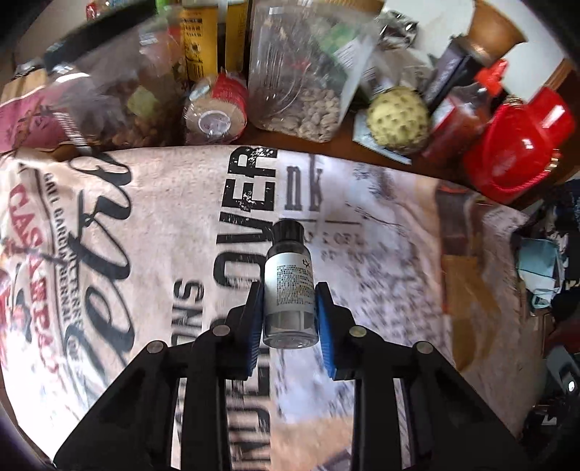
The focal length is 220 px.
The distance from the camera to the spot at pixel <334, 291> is 0.152 m.
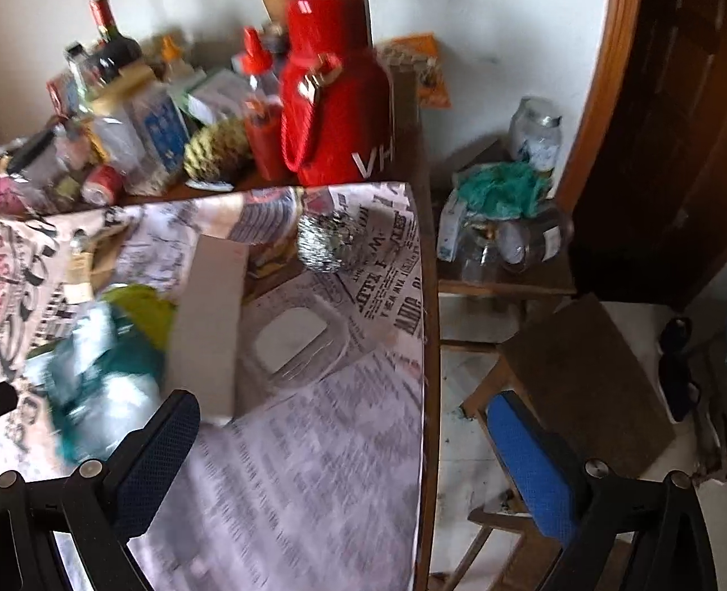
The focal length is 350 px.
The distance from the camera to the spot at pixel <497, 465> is 0.795 m.
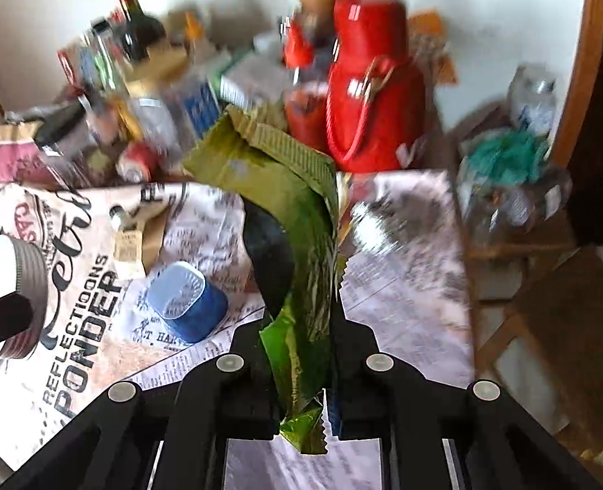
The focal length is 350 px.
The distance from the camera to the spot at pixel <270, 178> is 0.070 m.
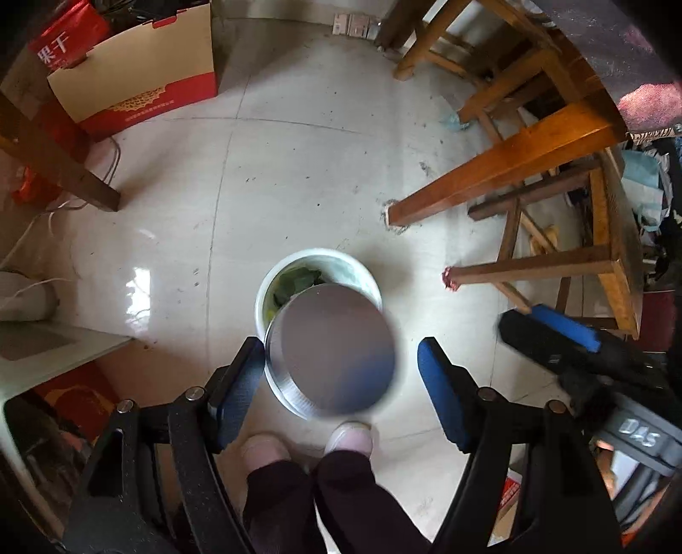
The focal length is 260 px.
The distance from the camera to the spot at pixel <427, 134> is 0.611 m.
